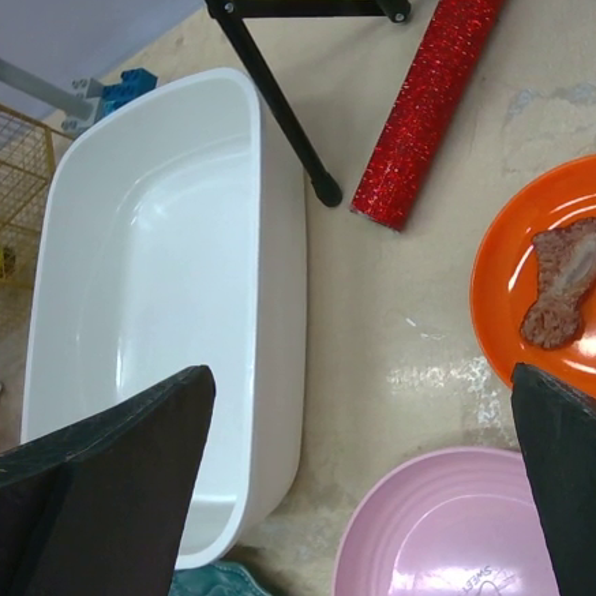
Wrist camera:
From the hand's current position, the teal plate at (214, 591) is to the left.
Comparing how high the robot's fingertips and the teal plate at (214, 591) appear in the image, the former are higher.
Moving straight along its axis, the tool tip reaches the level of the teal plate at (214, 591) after 1.4 cm.
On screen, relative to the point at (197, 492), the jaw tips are higher.
